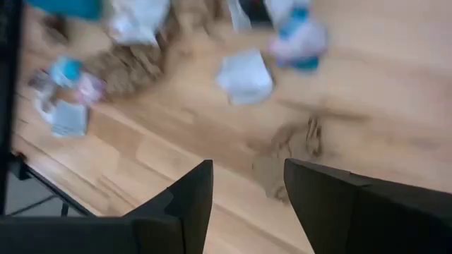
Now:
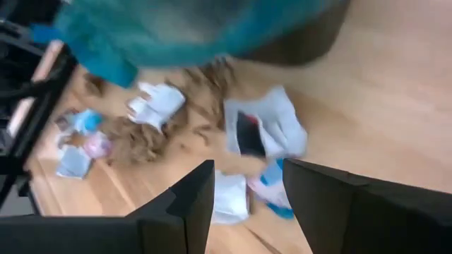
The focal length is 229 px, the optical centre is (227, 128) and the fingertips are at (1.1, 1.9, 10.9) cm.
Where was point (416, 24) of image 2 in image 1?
out of view
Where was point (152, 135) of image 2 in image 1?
[146, 53]
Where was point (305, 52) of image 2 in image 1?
out of view
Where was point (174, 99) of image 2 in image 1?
[159, 2]
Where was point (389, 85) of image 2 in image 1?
out of view
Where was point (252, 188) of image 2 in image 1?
[270, 55]
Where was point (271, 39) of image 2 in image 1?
out of view
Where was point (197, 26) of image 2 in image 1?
out of view
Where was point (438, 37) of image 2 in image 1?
out of view
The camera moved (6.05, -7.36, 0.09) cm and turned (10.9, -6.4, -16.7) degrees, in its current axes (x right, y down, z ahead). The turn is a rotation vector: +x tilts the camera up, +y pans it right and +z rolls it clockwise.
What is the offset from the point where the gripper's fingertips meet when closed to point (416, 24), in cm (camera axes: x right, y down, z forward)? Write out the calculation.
In image 1: out of view, so can't triangulate
Depth ≈ 21.2 cm
Right of the camera ≈ 17.7 cm
Down from the camera ≈ -9.8 cm
From the fingertips = (right, down, depth) - fingertips = (17.7, -9.8, 21.2) - (1.1, 1.9, 10.9) = (16.6, -11.7, 10.3) cm
Is that point where the fingertips would close? no
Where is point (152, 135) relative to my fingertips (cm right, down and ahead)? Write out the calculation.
In image 1: (146, 53)
Lens distortion: small
Corrected for the turn = (146, 53) rotated by (-10.9, 6.4, 16.7) degrees = (193, 85)
Shift in y = 85 - 135 = -50 px
Pixels from centre = 85 - 128 = -43 px
Depth = (focal length × move down - pixels from centre × move ahead) / shift = (229 × (-7.36) - (-43) × 0.09) / (-50) = (-1685.44 - (-3.87)) / (-50) = -1681.57 / (-50) = 33.6 cm
Right of the camera = (x - centre x) × depth / focal length = (152 - 227) × 33.6 / 229 = -11.0 cm
Down from the camera = (y - centre y) × depth / focal length = (135 - 128) × 33.6 / 229 = 1.0 cm
From the fingertips = (right, down, depth) - fingertips = (-11.0, 1.0, 33.6) - (1.1, 1.9, 10.9) = (-12.1, -0.9, 22.7) cm
Is that point where the fingertips would close? no
